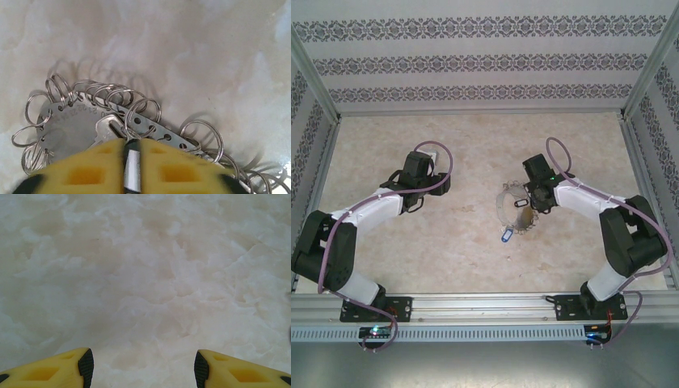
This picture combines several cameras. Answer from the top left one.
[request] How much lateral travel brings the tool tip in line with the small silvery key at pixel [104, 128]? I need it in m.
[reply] Left: 0.017 meters.
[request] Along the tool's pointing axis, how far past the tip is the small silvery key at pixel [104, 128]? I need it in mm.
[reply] ~41 millimeters.
